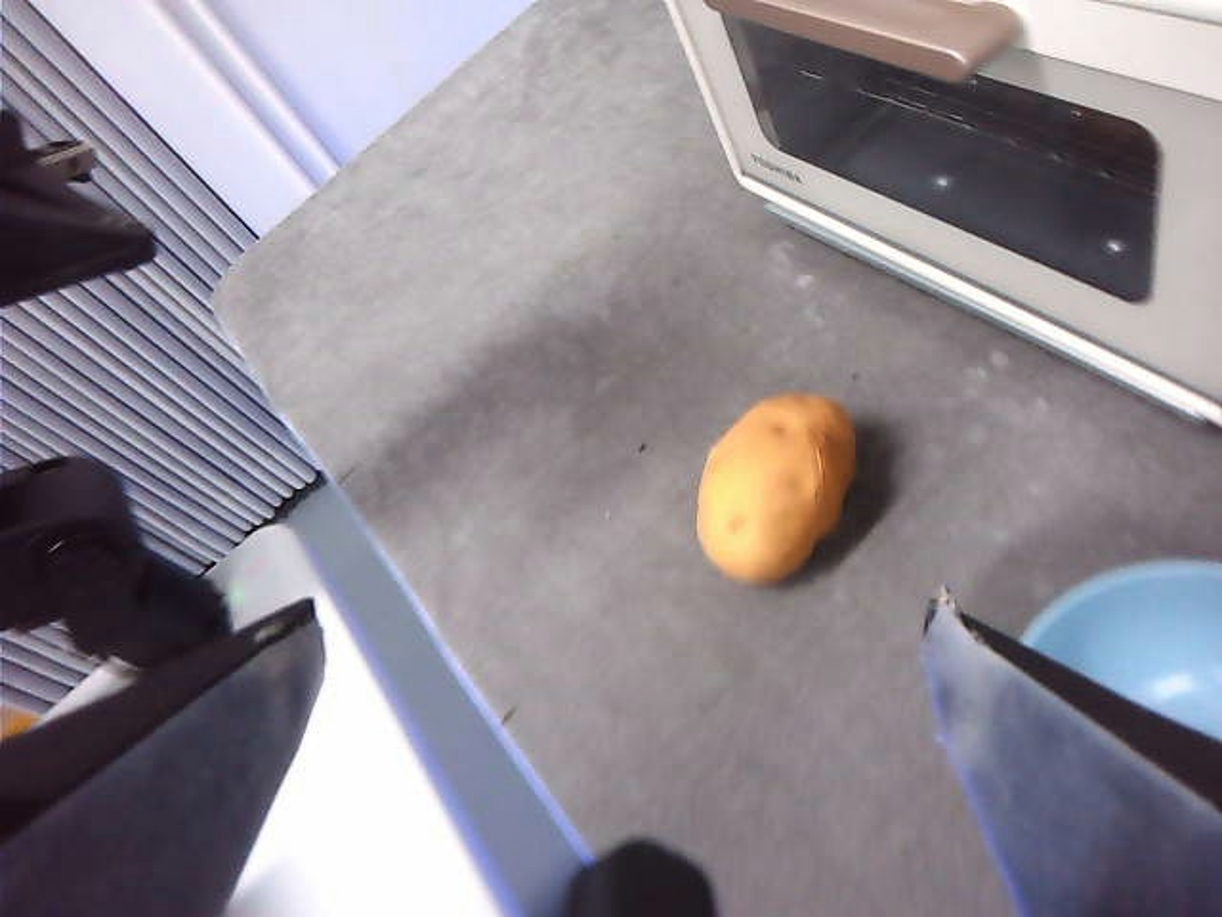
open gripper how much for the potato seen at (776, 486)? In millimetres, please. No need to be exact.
about 66 mm
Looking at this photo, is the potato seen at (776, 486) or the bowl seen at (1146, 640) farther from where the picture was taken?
the potato
